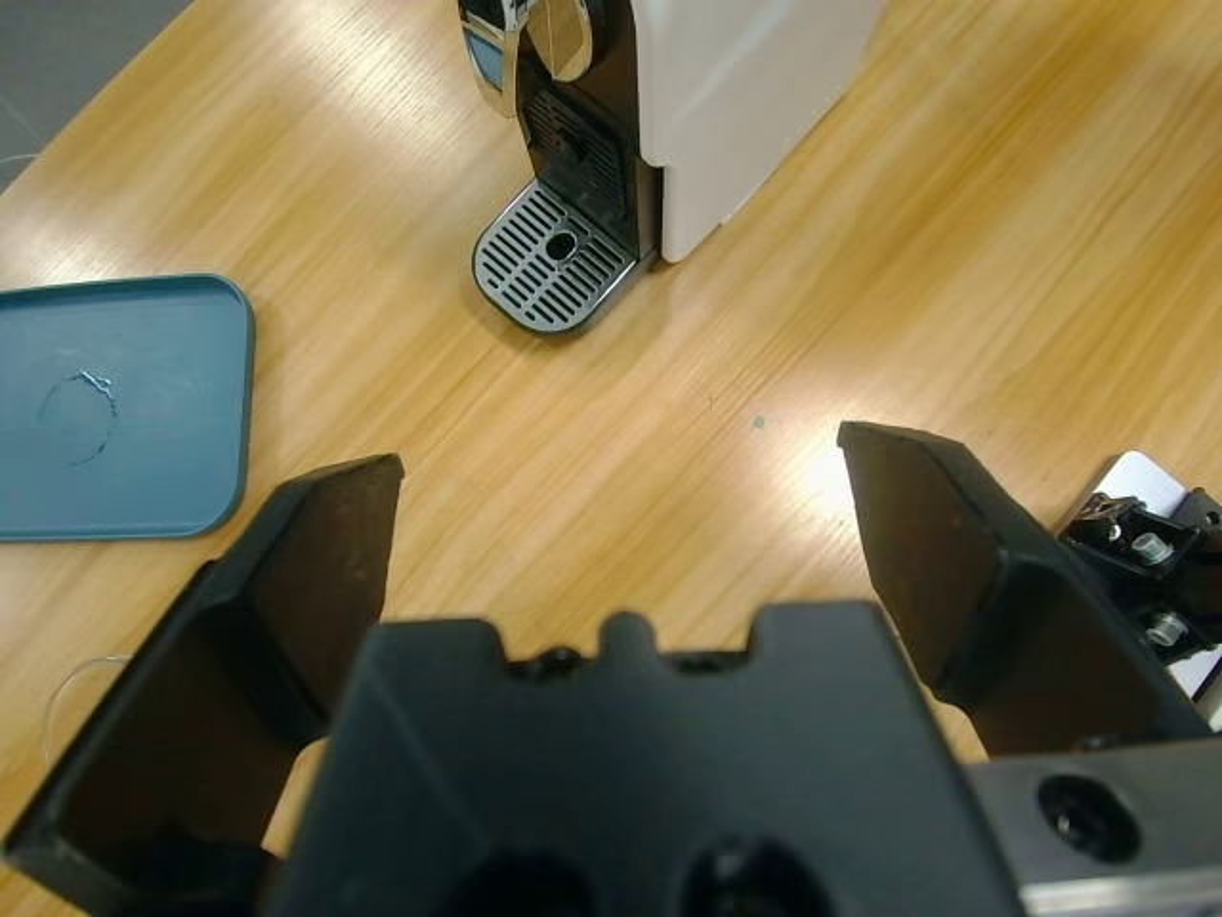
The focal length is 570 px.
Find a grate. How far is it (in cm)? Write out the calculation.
Position in the image: (548, 266)
Edge pixels: (495, 223), (596, 307)
Size in the image = √((596 − 495)² + (307 − 223)²) = 131 px
True size ≈ 8.2 cm
Distance from the camera = focal length × true size ÷ size in the image = 570 × 8.2 ÷ 131 = 35.7 cm
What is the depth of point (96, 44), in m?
1.314
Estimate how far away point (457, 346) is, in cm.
36.1
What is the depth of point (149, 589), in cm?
34.9
